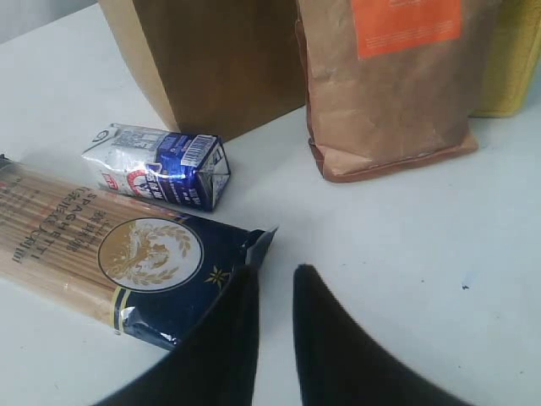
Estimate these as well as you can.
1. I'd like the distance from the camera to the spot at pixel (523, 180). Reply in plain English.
Roughly 11.7in from the viewpoint.
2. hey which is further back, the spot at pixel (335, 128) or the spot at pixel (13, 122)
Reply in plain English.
The spot at pixel (13, 122) is further away.
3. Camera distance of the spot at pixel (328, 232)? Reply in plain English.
Depth: 11.3in.
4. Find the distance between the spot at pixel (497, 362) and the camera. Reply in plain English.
The camera is 8.3in from the spot at pixel (497, 362).
